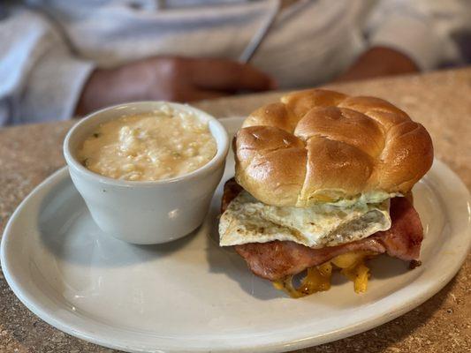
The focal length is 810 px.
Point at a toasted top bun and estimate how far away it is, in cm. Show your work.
Location: (329, 149)
Edges: (235, 153), (431, 144)
Apparent span = √((431 − 235)² + (153 − 144)²) = 196 px
Real span ≈ 11.2 cm
Distance from the camera = focal length × real span / apparent span = 810 × 11.2 / 196 = 46.3 cm
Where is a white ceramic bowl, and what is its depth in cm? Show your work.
Location: (145, 197)
Edges: (69, 168), (210, 199)
Apparent span = √((210 − 69)² + (199 − 168)²) = 144 px
Real span ≈ 8.6 cm
Distance from the camera = focal length × real span / apparent span = 810 × 8.6 / 144 = 48.4 cm
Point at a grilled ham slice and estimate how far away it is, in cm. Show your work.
Location: (308, 257)
Edges: (238, 251), (421, 234)
Apparent span = √((421 − 238)² + (251 − 234)²) = 184 px
Real span ≈ 10.6 cm
Distance from the camera = focal length × real span / apparent span = 810 × 10.6 / 184 = 46.7 cm
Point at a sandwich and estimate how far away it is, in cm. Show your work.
Location: (323, 190)
Edges: (239, 253), (417, 123)
Apparent span = √((417 − 239)² + (253 − 123)²) = 220 px
Real span ≈ 12.6 cm
Distance from the camera = focal length × real span / apparent span = 810 × 12.6 / 220 = 46.4 cm
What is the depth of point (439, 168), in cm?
54.9
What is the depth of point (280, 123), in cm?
48.7
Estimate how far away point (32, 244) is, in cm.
49.2
